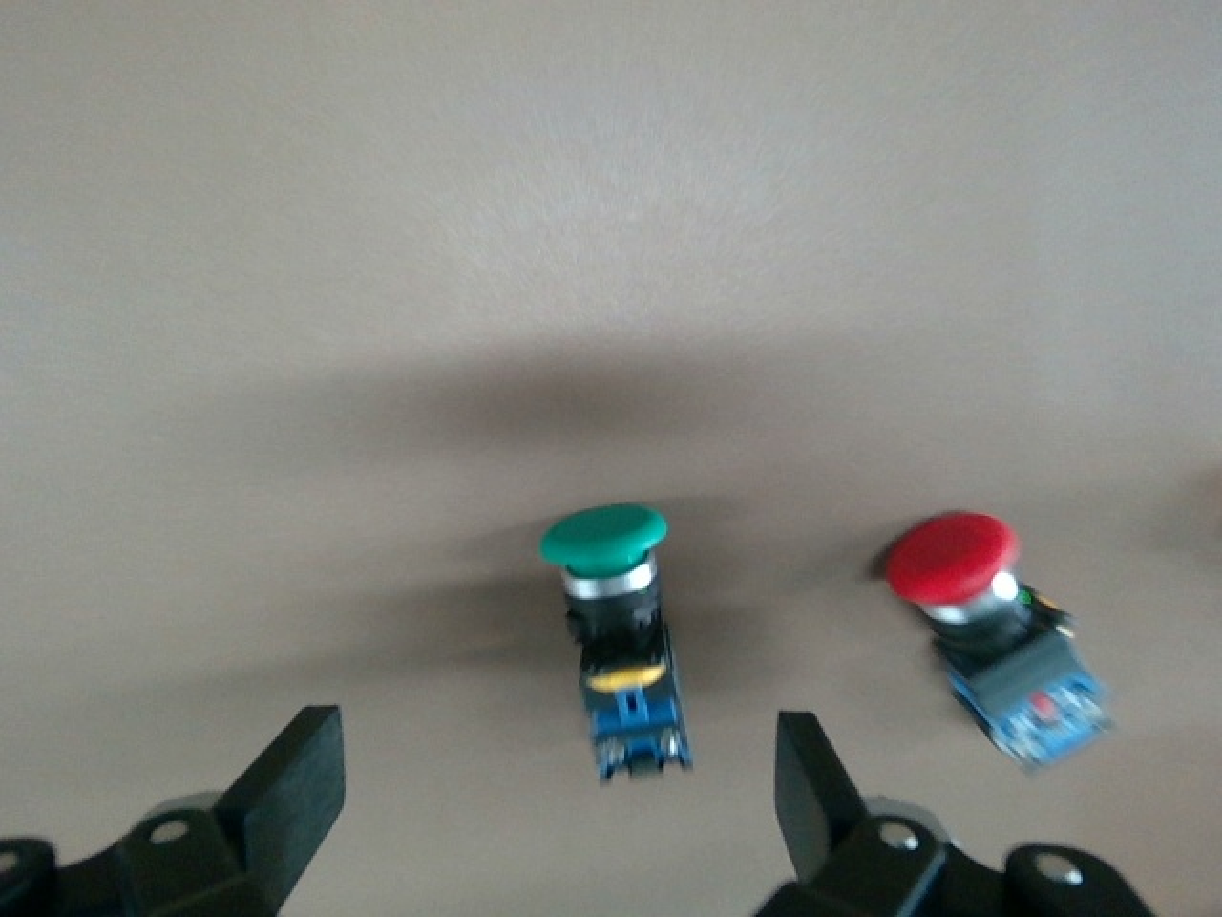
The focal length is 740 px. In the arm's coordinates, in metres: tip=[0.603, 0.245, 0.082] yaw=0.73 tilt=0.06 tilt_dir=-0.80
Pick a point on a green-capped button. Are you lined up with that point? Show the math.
Green-capped button: pixel (600, 543)
Where the gripper would land: (577, 626)
Gap right in the image ~ 0.008 m
Gap up in the image ~ 0.025 m
Image right, in the arm's axes = (cos(yaw), sin(yaw)) = (cos(0.73), sin(0.73)) = (0.745, 0.667)
Image up, in the arm's axes = (-sin(yaw), cos(yaw)) = (-0.667, 0.745)
Move = gap right * image right + gap up * image up = 0.008 * (0.745, 0.667) + 0.025 * (-0.667, 0.745) = (-0.011, 0.024) m
New position = tip + move = (0.603, 0.245) + (-0.011, 0.024) = (0.592, 0.269) m
Length of the move = sqrt((-0.011)**2 + 0.024**2) = 0.026 m
Lined up (within 0.02 m)? 0.026 >= 0.02, so no
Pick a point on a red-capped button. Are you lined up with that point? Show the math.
Red-capped button: pixel (951, 554)
Where the gripper would land: (577, 626)
Gap right in the image ~ 0.115 m
Gap up in the image ~ 0.019 m
Image right, in the arm's axes = (cos(yaw), sin(yaw)) = (cos(0.73), sin(0.73)) = (0.745, 0.667)
Image up, in the arm's axes = (-sin(yaw), cos(yaw)) = (-0.667, 0.745)
Move = gap right * image right + gap up * image up = 0.115 * (0.745, 0.667) + 0.019 * (-0.667, 0.745) = (0.073, 0.091) m
New position = tip + move = (0.603, 0.245) + (0.073, 0.091) = (0.676, 0.336) m
Length of the move = sqrt(0.073**2 + 0.091**2) = 0.117 m
Lined up (within 0.02 m)? 0.117 >= 0.02, so no
